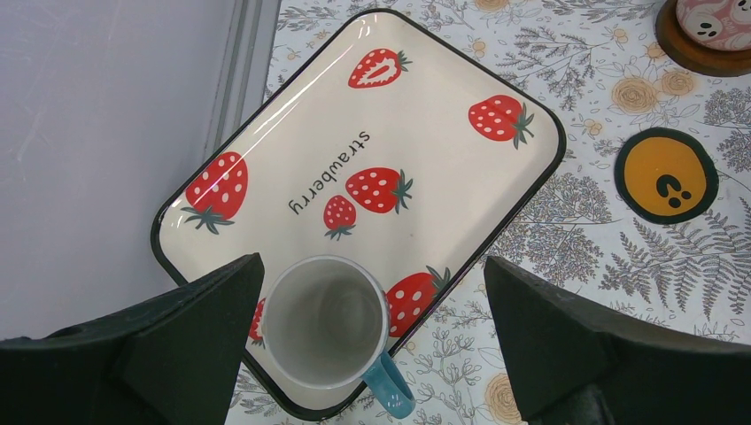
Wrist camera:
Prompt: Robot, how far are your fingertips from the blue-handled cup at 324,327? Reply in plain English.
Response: 20 cm, roughly.

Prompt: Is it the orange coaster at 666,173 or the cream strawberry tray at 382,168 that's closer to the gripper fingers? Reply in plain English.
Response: The cream strawberry tray is closer.

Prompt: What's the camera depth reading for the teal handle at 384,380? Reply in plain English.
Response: The teal handle at 384,380 sits about 24 cm away.

